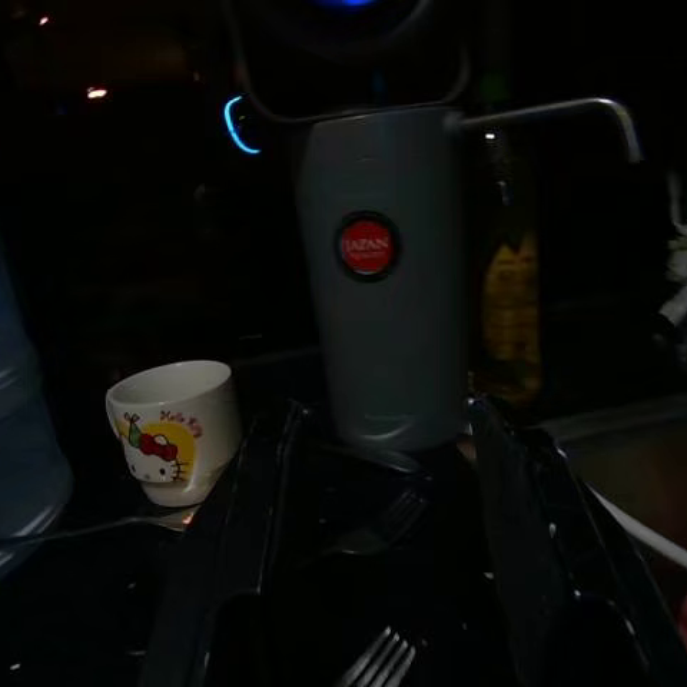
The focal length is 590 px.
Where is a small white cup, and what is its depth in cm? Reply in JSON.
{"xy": [175, 418], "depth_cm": 37.3}
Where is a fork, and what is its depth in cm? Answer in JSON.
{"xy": [378, 536], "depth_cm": 34.4}
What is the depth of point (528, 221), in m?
0.458
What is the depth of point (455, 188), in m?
0.394
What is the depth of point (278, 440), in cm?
9.2
